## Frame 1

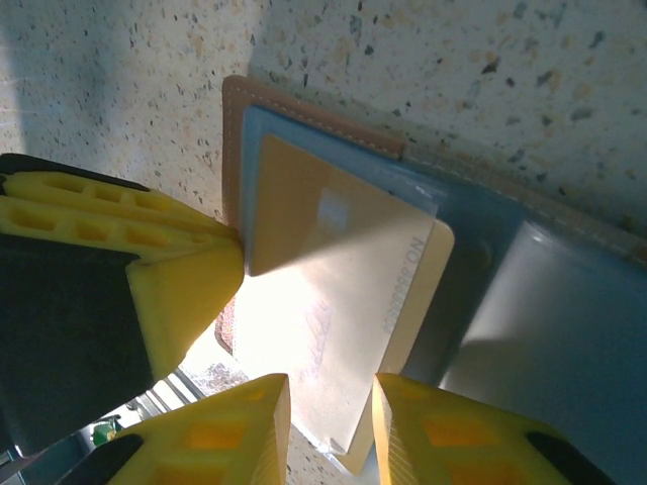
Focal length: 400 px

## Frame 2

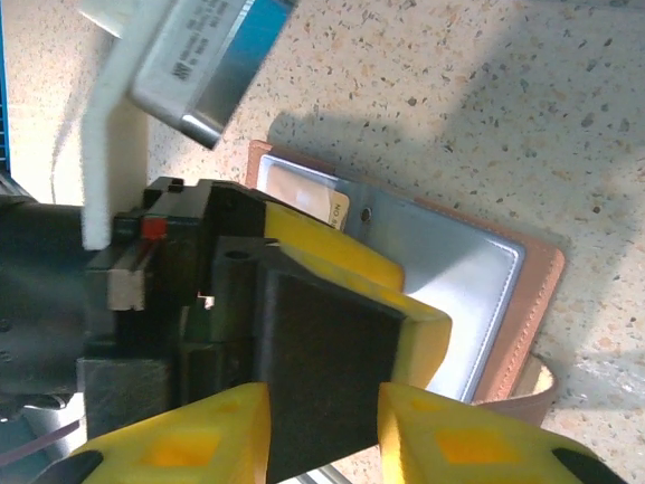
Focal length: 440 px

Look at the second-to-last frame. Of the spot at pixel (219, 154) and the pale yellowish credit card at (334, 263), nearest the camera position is the pale yellowish credit card at (334, 263).
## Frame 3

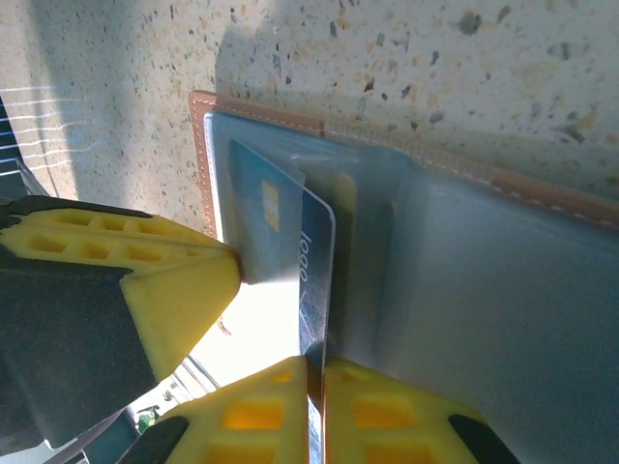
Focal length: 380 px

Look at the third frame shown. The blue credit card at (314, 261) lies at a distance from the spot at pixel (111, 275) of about 0.05 m.
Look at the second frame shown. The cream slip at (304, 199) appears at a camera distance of 0.20 m.
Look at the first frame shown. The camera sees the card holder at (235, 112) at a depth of 0.11 m.
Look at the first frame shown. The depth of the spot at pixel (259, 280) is 0.12 m.
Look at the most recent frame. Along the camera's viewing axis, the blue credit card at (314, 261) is 0.09 m out.
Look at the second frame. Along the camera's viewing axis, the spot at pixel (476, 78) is 0.16 m out.
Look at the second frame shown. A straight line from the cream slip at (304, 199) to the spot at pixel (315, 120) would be 0.04 m long.
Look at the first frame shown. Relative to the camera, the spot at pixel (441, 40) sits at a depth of 0.07 m.
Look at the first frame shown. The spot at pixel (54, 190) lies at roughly 0.10 m from the camera.
